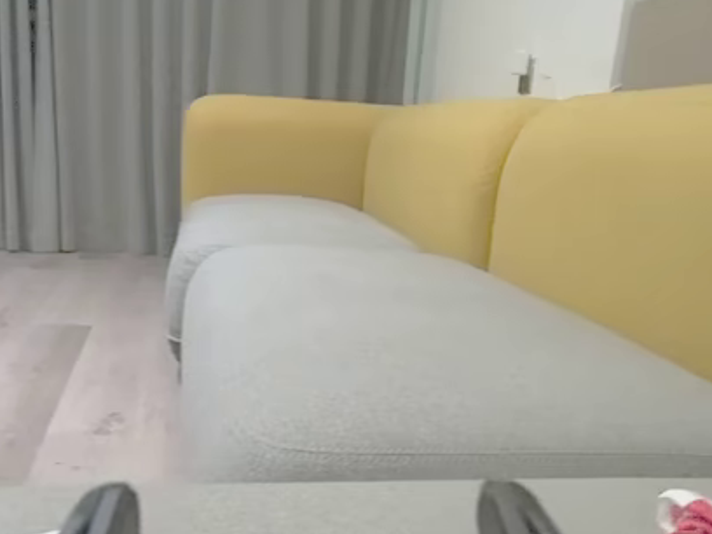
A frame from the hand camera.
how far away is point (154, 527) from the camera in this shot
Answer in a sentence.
Measured from the camera, point (154, 527) is 0.41 m away.

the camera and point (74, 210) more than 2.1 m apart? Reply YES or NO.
YES.

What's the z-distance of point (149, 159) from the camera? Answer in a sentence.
Point (149, 159) lies at roughly 3.74 m from the camera.

